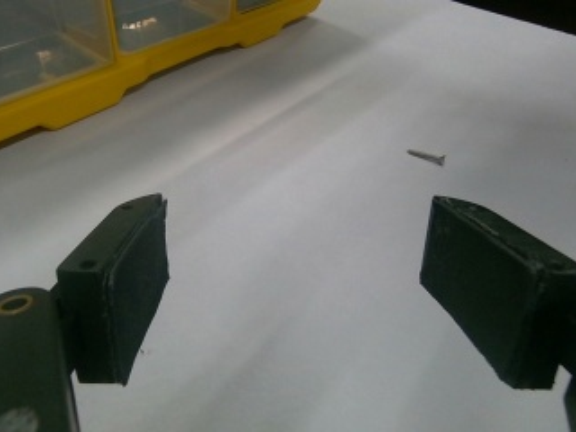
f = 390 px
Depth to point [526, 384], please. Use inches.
3in.
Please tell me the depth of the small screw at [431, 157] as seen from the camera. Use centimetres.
28cm.
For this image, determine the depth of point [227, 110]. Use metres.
0.28m.
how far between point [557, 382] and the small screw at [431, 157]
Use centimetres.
15cm.
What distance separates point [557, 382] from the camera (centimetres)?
18cm.
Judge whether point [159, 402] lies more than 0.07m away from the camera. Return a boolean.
True
